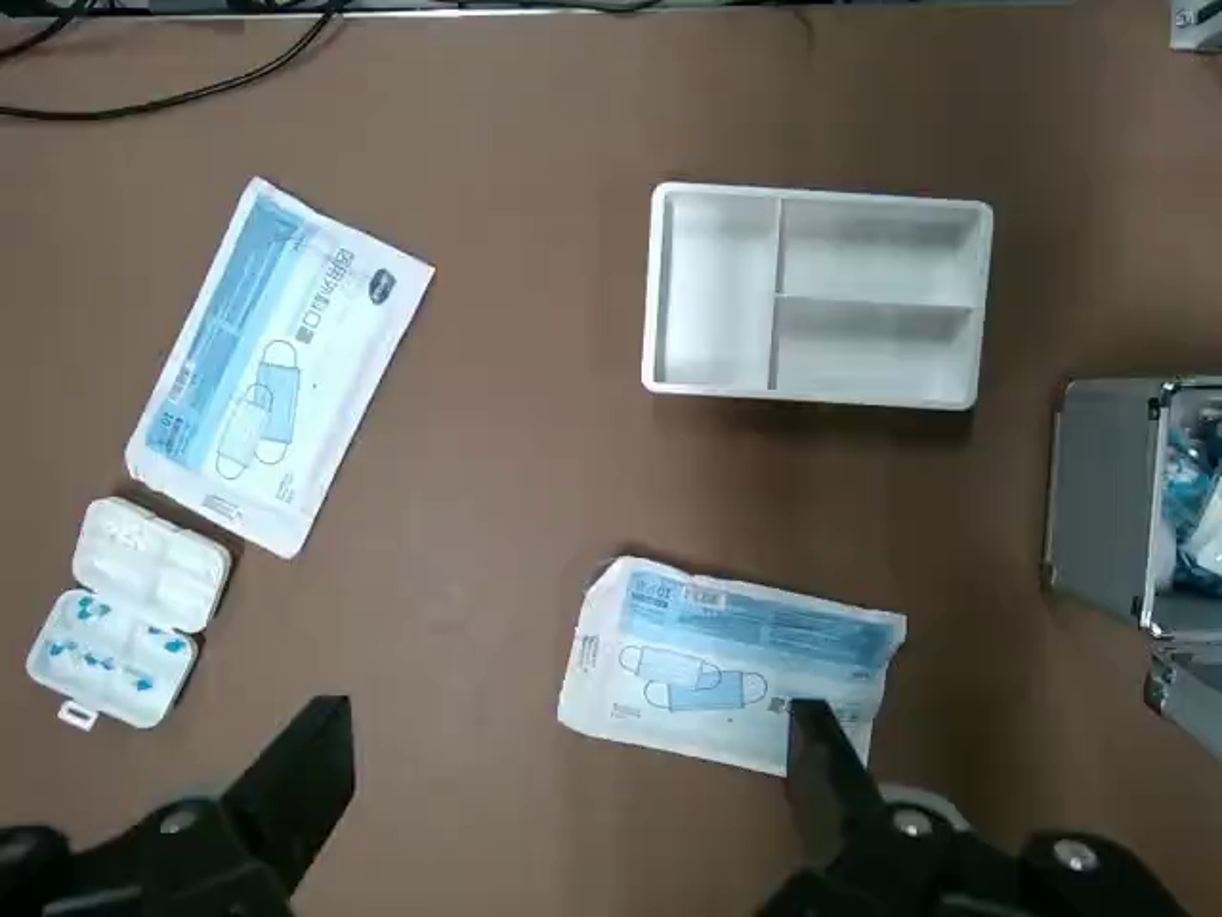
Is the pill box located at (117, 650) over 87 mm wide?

Yes

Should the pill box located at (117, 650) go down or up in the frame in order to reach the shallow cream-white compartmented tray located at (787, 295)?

Up

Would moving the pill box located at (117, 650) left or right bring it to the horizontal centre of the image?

Right

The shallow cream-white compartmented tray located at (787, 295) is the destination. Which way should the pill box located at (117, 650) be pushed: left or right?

Right

